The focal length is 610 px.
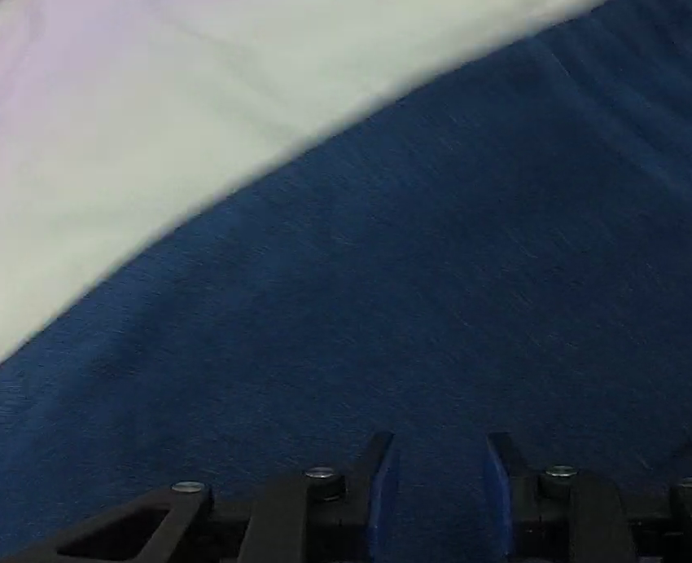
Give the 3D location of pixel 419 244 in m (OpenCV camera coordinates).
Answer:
(0.028, -0.014, 0.230)

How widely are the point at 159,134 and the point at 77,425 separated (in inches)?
6.16

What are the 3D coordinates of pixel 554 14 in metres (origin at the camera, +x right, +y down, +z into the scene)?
(0.100, -0.136, 0.270)

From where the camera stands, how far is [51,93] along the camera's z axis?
372 mm

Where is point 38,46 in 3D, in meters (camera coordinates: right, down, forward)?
(-0.254, -0.186, 0.416)

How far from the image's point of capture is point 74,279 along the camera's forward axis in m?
0.277

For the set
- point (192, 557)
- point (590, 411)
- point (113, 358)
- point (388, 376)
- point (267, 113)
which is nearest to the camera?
point (192, 557)

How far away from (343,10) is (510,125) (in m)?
0.133

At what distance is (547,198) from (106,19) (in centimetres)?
35.4

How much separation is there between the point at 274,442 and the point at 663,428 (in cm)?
13.2

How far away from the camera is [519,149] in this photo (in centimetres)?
23.6

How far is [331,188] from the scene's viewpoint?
25.5 cm

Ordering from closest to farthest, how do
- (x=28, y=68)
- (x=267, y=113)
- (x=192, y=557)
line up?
1. (x=192, y=557)
2. (x=267, y=113)
3. (x=28, y=68)

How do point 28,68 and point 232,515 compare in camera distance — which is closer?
point 232,515

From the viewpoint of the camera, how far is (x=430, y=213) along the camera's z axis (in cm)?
23.5

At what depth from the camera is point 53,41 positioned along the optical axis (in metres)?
0.410

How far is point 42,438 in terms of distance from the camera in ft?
0.756

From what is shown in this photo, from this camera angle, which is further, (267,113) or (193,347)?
(267,113)

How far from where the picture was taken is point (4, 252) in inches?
12.10

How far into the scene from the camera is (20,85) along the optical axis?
396 millimetres

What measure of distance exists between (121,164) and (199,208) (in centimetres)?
7.1

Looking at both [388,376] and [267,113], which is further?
[267,113]

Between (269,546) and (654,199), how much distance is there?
0.626ft
